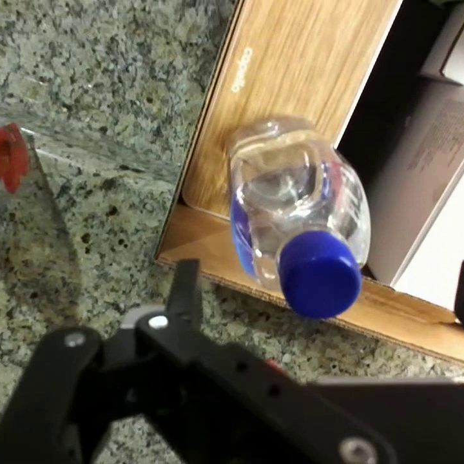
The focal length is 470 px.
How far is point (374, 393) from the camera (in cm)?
9.5
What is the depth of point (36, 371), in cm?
9.8
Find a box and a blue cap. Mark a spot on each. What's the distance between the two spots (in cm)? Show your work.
Box: at (388, 314), depth ~ 30.9 cm
Blue cap: at (319, 274), depth ~ 17.8 cm
Gap in the image plane ~ 7.6 cm
Depth gap = 30.9 - 17.8 = 13.1 cm
Total distance = sqrt(gap in the image plane**2 + depth gap**2) = sqrt(7.6**2 + 13.1**2) = 15.1 cm
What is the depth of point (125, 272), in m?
0.427
